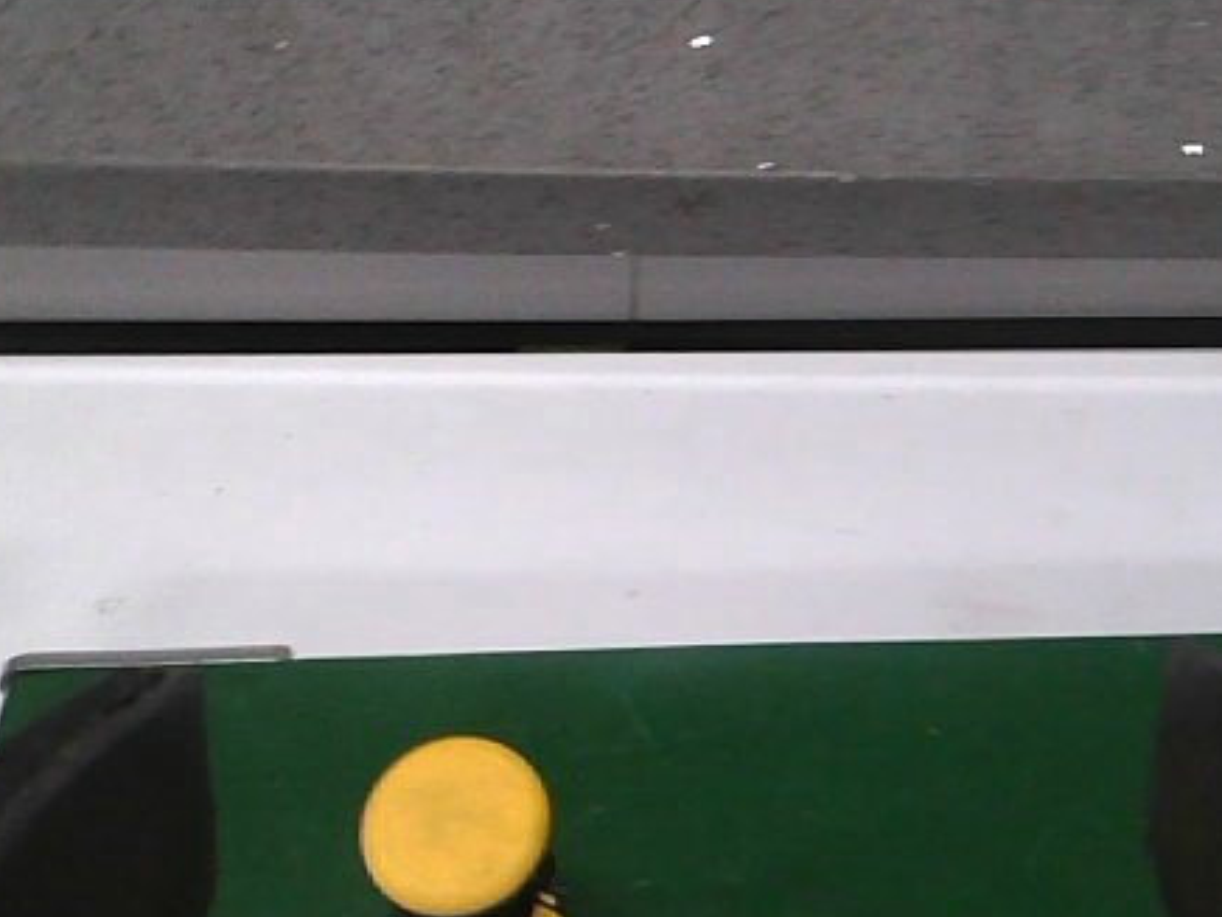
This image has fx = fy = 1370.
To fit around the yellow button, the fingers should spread 3.8 cm.
